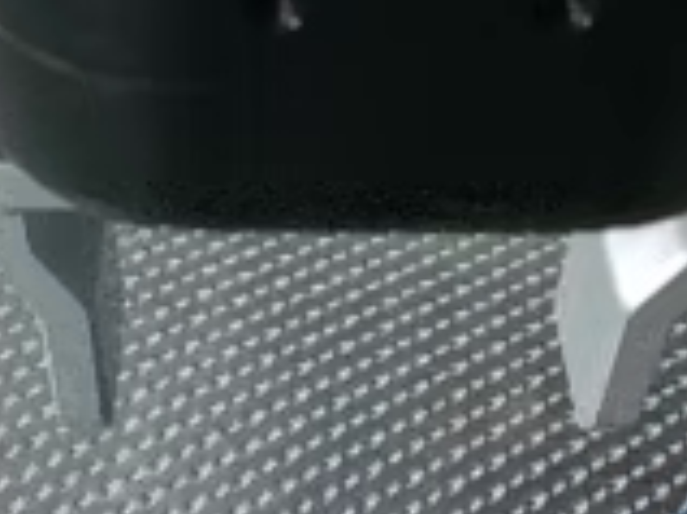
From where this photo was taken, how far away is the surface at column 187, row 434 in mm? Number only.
628

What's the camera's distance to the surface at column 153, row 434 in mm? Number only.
624

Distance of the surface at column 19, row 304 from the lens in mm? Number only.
675

